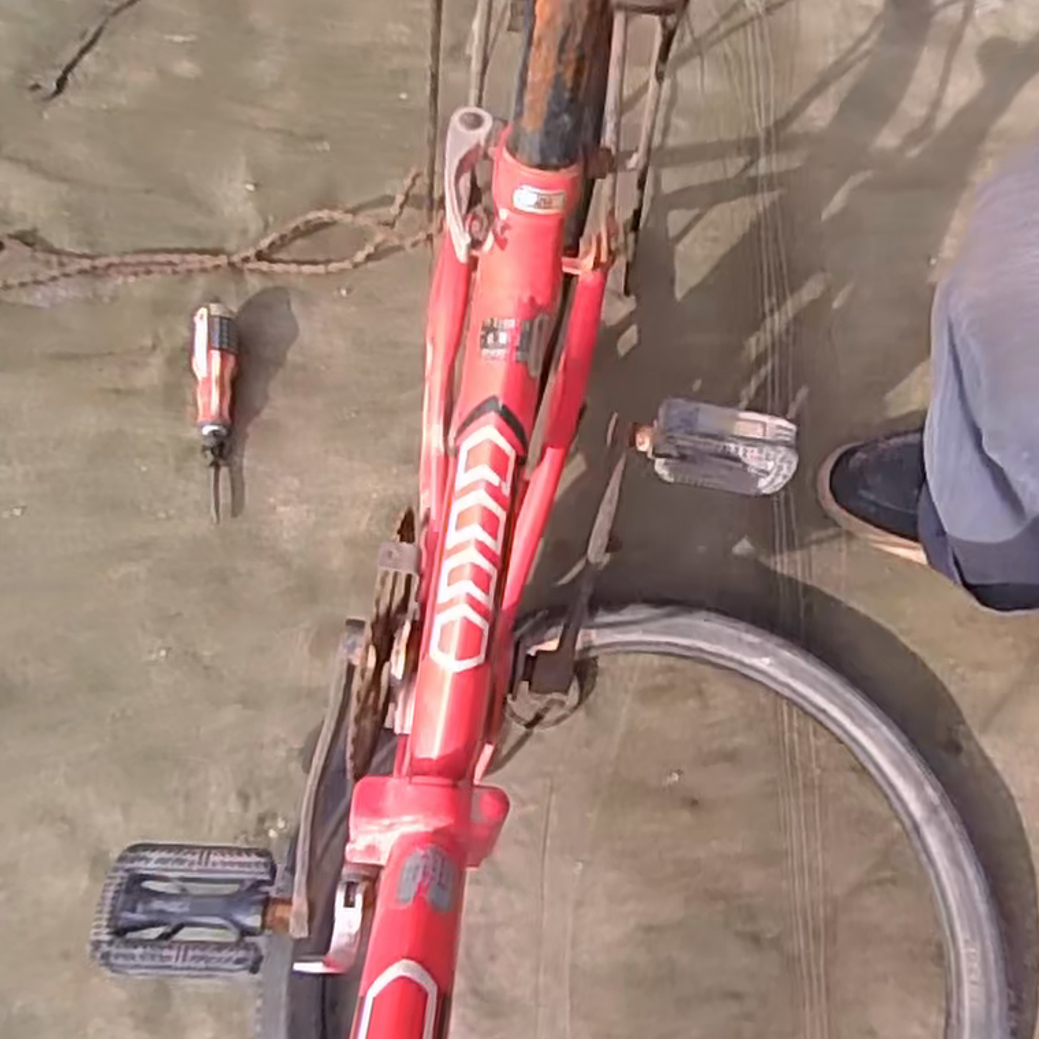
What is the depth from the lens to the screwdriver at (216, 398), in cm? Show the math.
Edges: (214, 302), (214, 522)
Physical size across the view ≈ 17.8 cm
Apparent size = 522 − 302 = 220 px
Focal length ≈ 930 px
Depth = focal length × physical size / apparent size = 930 × 17.8 / 220 = 75.2 cm
